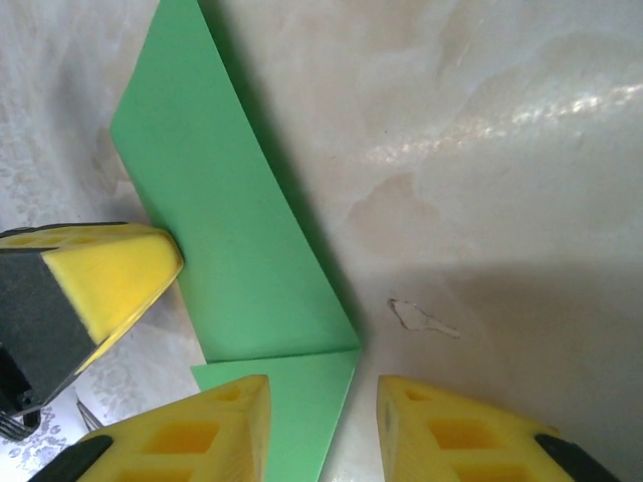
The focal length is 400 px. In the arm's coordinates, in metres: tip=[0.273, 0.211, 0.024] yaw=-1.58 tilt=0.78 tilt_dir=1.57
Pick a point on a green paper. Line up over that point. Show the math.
Green paper: at (259, 296)
Where the gripper would land: (358, 367)
Error right in the picture ≈ -0.039 m
Error up in the picture ≈ 0.004 m
Picture right, in the arm's axes = (cos(yaw), sin(yaw)) = (cos(-1.58), sin(-1.58)) = (-0.009, -1.000)
Picture up, in the arm's axes = (-sin(yaw), cos(yaw)) = (1.000, -0.009)
Move = error right * picture right + error up * picture up = -0.039 * (-0.009, -1.000) + 0.004 * (1.000, -0.009) = (0.004, 0.039) m
Goal = tip + move = (0.273, 0.211) + (0.004, 0.039) = (0.277, 0.250) m
Length of the move = sqrt(0.004^2 + 0.039^2) = 0.039 m
Lined up already (within 0.02 m)? 0.039 >= 0.02, so no
